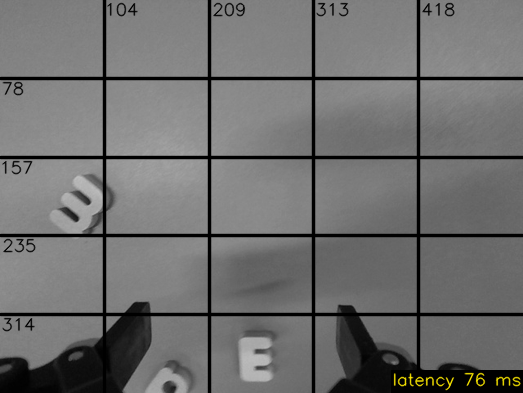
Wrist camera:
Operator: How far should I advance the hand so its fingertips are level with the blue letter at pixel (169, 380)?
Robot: 4.8 cm
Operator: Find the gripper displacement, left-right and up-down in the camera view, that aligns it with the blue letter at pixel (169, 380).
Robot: 5.5 cm to the left, 6.7 cm down
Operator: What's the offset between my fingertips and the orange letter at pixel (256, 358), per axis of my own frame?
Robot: 0.5 cm to the right, 4.3 cm down, 3.5 cm forward
